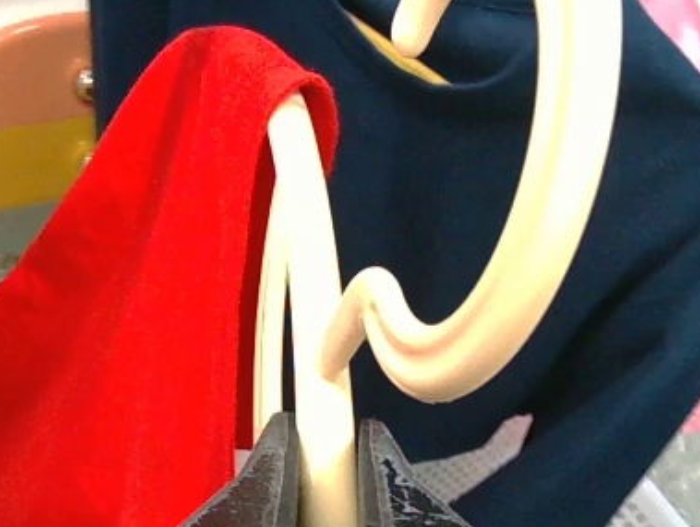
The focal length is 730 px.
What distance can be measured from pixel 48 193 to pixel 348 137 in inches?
12.39

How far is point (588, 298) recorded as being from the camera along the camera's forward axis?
32.8 cm

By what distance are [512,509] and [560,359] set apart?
0.256 ft

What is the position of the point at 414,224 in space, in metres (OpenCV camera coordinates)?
(0.034, -0.020, 0.383)

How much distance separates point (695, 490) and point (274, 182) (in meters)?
0.66

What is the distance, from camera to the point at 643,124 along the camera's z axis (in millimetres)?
298

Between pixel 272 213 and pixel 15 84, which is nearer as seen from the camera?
pixel 272 213

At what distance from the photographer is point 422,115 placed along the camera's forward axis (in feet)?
1.17

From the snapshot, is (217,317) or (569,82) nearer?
(569,82)

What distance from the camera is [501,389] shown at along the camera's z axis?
388 millimetres

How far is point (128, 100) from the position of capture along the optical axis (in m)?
0.29

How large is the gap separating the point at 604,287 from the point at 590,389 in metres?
0.05

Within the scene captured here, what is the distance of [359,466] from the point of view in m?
0.13

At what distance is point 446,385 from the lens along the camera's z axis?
0.318 feet

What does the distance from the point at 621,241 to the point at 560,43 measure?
0.25m

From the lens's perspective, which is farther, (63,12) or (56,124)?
(56,124)

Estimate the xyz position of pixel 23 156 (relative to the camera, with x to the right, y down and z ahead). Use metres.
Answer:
(-0.246, -0.080, 0.550)

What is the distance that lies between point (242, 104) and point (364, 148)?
187 mm

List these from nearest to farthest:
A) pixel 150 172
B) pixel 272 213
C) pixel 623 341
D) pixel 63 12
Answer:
1. pixel 272 213
2. pixel 150 172
3. pixel 623 341
4. pixel 63 12

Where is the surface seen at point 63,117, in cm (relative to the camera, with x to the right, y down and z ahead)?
(-21.2, -10.7, 54.5)

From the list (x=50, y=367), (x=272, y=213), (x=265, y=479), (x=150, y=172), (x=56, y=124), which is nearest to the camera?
(x=265, y=479)

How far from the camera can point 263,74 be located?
200 millimetres

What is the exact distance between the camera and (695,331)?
0.30 m
